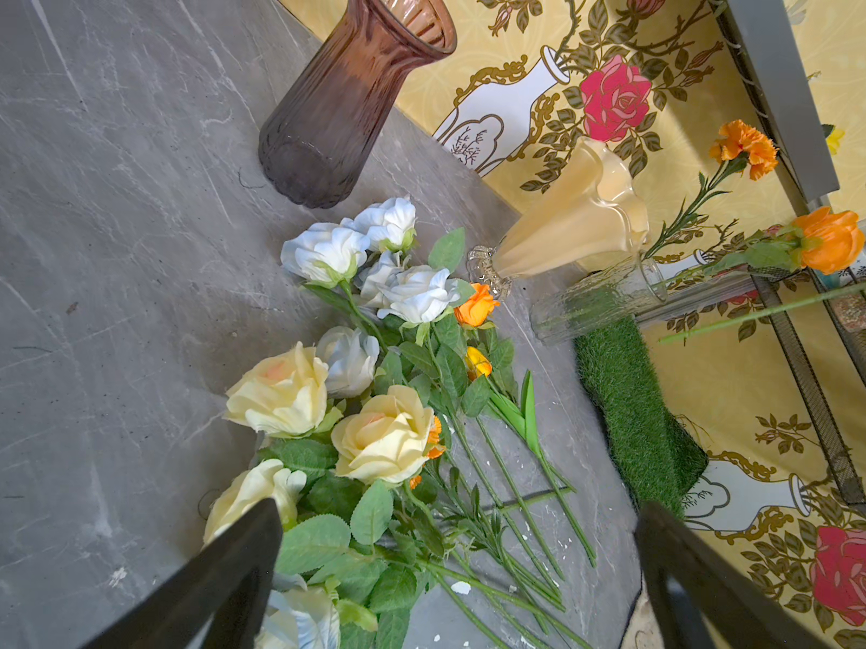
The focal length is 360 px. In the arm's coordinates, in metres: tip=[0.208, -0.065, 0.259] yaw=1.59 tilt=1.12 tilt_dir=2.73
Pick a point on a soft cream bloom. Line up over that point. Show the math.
Soft cream bloom: at (278, 397)
Going straight down, the gripper lands at: (226, 519)
Gap right in the picture ~ -0.004 m
Gap up in the picture ~ 0.067 m
Picture right, in the arm's axes = (cos(yaw), sin(yaw)) = (cos(1.59), sin(1.59)) = (-0.019, 1.000)
Picture up, in the arm's axes = (-sin(yaw), cos(yaw)) = (-1.000, -0.019)
Move = gap right * picture right + gap up * picture up = -0.004 * (-0.019, 1.000) + 0.067 * (-1.000, -0.019) = (-0.067, -0.005) m
Goal = tip + move = (0.208, -0.065) + (-0.067, -0.005) = (0.141, -0.070) m
Distance to move = sqrt((-0.067)**2 + (-0.005)**2) = 0.067 m
Lined up before the move (within 0.02 m)? 0.067 >= 0.02, so no
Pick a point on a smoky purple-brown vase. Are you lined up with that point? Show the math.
Smoky purple-brown vase: at (317, 136)
Going straight down, the gripper lands at: (226, 519)
Gap right in the picture ~ -0.016 m (measured parallel to the ground, though from here the point appears right of the landing spot)
Gap up in the picture ~ 0.297 m
Picture right, in the arm's axes = (cos(yaw), sin(yaw)) = (cos(1.59), sin(1.59)) = (-0.019, 1.000)
Picture up, in the arm's axes = (-sin(yaw), cos(yaw)) = (-1.000, -0.019)
Move = gap right * picture right + gap up * picture up = -0.016 * (-0.019, 1.000) + 0.297 * (-1.000, -0.019) = (-0.297, -0.022) m
Goal = tip + move = (0.208, -0.065) + (-0.297, -0.022) = (-0.089, -0.087) m
Distance to move = sqrt((-0.297)**2 + (-0.022)**2) = 0.298 m
Lined up (within 0.02 m)? 0.298 >= 0.02, so no
